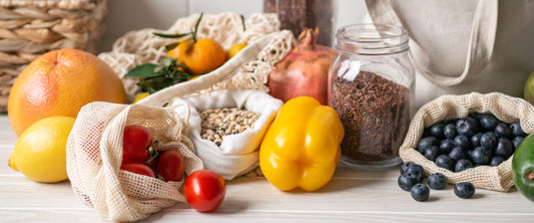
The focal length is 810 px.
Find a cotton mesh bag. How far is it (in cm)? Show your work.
Pixel: (218, 32)
Opposite edges: (98, 54), (293, 42)
Apparent span = √((293 - 98)² + (54 - 42)²) = 195 px
Physical span ≈ 26.1 cm
Depth = focal length · physical span / apparent span = 810 · 26.1 / 195 = 108.4 cm
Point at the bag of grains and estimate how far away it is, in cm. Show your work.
Pixel: (229, 128)
Opposite edges: (199, 157), (267, 93)
Apparent span = √((267 - 199)² + (157 - 93)²) = 93 px
Physical span ≈ 10.2 cm
Depth = focal length · physical span / apparent span = 810 · 10.2 / 93 = 88.8 cm
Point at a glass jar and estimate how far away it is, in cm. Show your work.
Pixel: (372, 92)
Opposite edges: (371, 24), (373, 167)
Apparent span = √((373 - 371)² + (167 - 24)²) = 143 px
Physical span ≈ 15.8 cm
Depth = focal length · physical span / apparent span = 810 · 15.8 / 143 = 89.5 cm
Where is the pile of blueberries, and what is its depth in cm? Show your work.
Pixel: (470, 142)
Opposite edges: (417, 147), (526, 135)
Apparent span = √((526 - 417)² + (147 - 135)²) = 110 px
Physical span ≈ 11.8 cm
Depth = focal length · physical span / apparent span = 810 · 11.8 / 110 = 86.9 cm
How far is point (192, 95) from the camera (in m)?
0.96
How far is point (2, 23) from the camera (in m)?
1.02
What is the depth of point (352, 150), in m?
0.90
